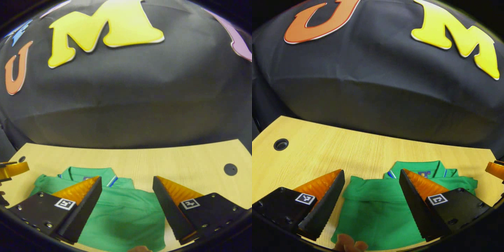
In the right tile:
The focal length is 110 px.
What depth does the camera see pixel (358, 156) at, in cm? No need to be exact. 26
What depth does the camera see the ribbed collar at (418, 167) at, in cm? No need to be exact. 26
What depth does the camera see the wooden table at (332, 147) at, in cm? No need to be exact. 27
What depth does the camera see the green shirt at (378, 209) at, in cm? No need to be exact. 15
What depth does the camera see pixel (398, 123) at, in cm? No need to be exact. 32
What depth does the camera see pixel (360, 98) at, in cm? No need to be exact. 28
